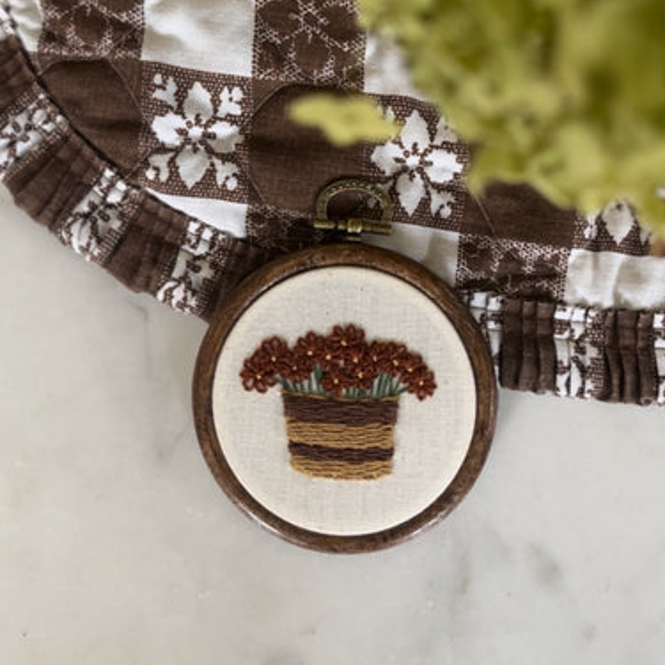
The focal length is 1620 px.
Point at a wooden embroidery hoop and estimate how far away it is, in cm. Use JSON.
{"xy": [346, 261], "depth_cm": 43.3}
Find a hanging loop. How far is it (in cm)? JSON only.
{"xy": [353, 222], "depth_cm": 43.7}
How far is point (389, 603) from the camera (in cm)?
46.0
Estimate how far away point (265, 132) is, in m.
0.439
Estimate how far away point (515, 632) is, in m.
0.458
